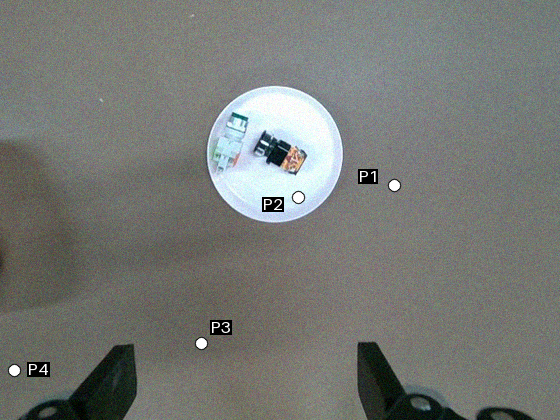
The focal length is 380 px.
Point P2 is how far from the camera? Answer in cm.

55 centimetres

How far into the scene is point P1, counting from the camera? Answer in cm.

55 centimetres

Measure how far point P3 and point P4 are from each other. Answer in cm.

32 centimetres

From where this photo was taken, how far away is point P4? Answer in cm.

61 centimetres

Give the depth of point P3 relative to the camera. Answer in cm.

60 centimetres

